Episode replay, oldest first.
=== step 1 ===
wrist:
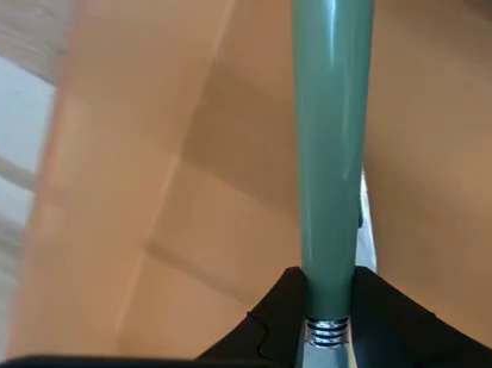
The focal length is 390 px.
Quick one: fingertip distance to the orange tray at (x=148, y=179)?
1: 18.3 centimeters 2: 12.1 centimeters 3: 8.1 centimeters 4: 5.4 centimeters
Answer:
3: 8.1 centimeters
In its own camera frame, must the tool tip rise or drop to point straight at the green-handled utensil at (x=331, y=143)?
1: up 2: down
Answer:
1: up
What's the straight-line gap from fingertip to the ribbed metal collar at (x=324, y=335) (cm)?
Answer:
1.7 centimeters
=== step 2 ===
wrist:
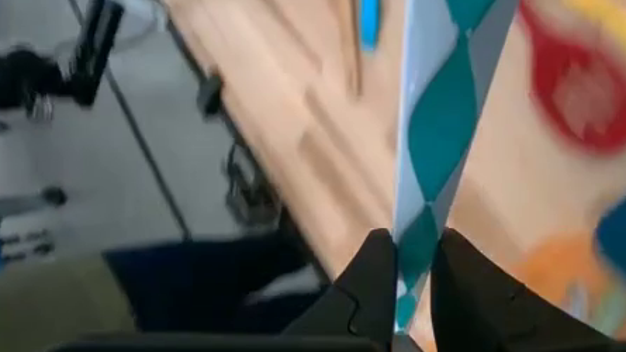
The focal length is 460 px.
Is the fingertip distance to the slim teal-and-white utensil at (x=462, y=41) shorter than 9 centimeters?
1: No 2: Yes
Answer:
2: Yes
